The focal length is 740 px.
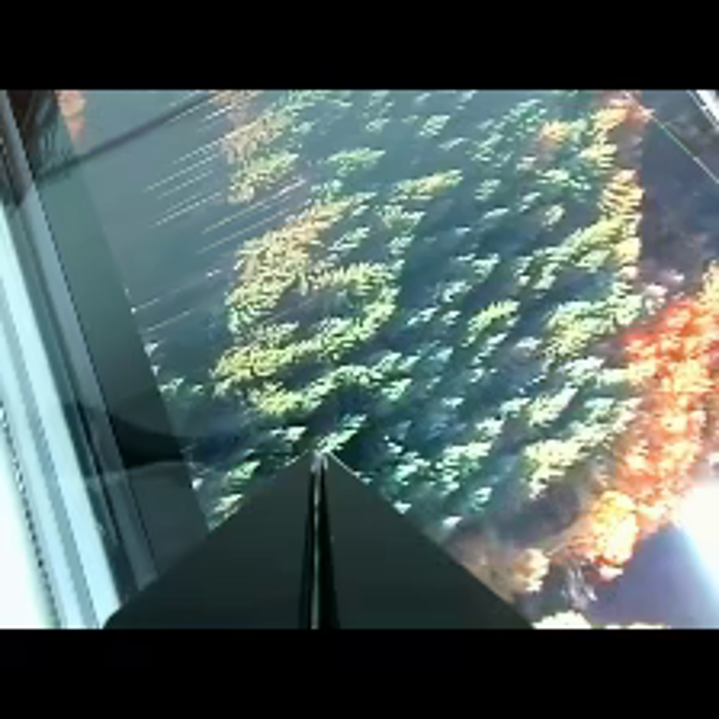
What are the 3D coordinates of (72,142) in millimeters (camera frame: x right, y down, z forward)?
(-181, -193, 558)

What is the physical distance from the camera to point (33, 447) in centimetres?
47.6

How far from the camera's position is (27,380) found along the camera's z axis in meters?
0.498

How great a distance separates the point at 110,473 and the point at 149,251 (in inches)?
6.12

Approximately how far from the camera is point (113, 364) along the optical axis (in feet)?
1.575

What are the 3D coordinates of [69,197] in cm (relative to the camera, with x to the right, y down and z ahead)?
(-18.0, -14.9, 54.6)

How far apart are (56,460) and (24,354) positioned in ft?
0.284

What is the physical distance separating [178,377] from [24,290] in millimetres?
146

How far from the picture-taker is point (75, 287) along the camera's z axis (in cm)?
51.0

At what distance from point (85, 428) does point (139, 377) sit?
47 mm

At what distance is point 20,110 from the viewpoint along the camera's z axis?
583 millimetres

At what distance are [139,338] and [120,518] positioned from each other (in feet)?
0.387

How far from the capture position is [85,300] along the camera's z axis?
1.652 ft

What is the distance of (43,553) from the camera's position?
448mm

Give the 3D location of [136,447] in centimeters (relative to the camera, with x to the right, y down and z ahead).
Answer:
(-10.8, 3.1, 45.5)

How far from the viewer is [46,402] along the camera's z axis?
1.594 ft

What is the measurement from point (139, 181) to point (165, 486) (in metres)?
0.228

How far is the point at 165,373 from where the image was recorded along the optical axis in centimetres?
46.7
